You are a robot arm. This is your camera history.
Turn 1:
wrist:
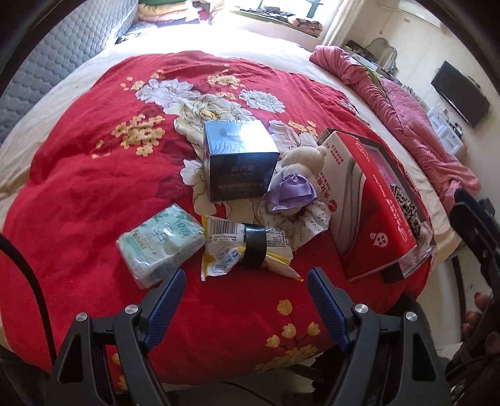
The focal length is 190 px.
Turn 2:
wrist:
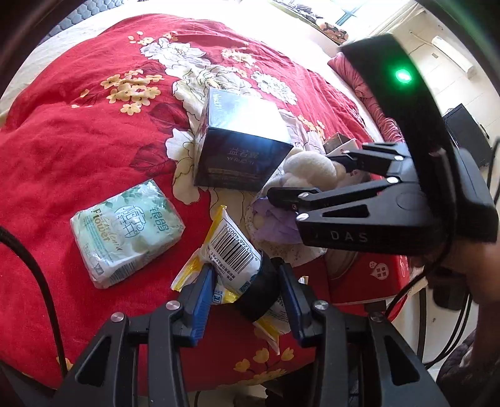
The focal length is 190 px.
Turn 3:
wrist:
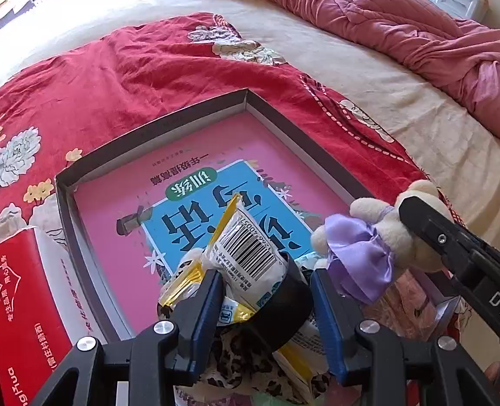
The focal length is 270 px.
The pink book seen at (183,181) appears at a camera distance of 23.7 cm.
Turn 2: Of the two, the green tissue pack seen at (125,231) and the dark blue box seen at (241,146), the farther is the dark blue box.
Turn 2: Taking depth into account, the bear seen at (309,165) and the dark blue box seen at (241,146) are 6.4 cm apart.
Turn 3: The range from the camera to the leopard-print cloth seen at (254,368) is 10.9 cm.
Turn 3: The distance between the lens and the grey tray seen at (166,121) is 24.8 cm.
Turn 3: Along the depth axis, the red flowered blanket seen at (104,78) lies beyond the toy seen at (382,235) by 19.4 cm.
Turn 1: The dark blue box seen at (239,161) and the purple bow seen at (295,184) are 6.3 cm apart.
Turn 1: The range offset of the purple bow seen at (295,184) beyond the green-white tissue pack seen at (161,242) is 4.1 cm.
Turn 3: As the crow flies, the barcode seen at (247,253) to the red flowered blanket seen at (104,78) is 38.2 cm.
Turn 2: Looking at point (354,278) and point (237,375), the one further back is point (354,278).
